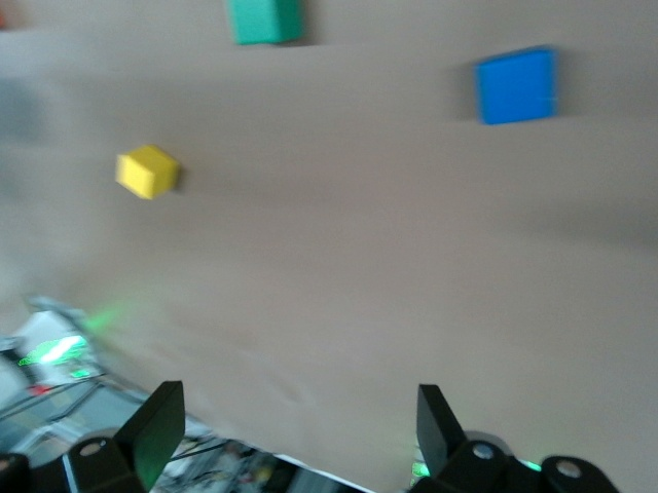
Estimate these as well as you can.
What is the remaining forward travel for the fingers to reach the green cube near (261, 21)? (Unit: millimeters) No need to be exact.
around 220 millimeters

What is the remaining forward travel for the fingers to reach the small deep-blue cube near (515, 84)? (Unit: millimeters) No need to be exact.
around 159 millimeters

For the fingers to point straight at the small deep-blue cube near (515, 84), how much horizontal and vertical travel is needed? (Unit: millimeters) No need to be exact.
right: 154 millimeters, then up: 168 millimeters

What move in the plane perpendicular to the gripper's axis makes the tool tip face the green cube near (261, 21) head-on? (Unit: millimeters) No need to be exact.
left: 50 millimeters, then up: 240 millimeters

